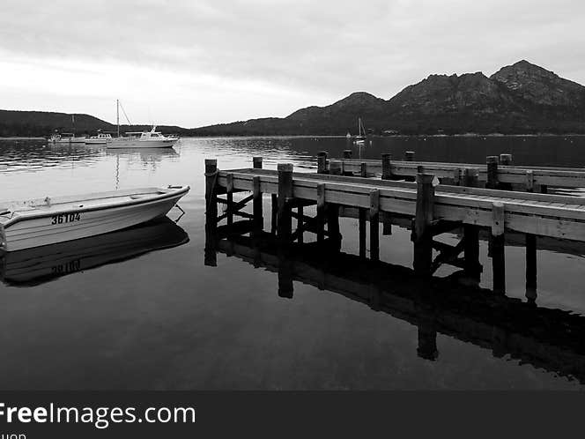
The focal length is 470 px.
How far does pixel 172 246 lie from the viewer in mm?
16845

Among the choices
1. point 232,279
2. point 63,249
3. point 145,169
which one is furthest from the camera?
point 145,169

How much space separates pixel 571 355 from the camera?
8.23 m

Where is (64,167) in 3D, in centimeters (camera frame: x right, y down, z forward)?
(-2477, -561, 5199)

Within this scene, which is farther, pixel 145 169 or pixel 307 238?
pixel 145 169

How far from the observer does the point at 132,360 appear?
830 cm

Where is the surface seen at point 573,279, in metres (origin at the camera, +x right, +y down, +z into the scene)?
(7.37, 1.56, 12.22)

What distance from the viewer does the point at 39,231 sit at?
1580 cm

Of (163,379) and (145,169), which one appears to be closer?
(163,379)

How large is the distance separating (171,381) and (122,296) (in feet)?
15.1

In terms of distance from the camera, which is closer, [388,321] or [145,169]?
[388,321]

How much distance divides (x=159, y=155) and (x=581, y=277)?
72748mm

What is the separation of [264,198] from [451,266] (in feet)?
52.5

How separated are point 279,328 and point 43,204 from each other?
39.7 feet

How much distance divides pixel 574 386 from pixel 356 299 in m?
5.03

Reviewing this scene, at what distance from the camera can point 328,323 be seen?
9909 millimetres

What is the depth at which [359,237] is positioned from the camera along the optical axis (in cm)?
1732
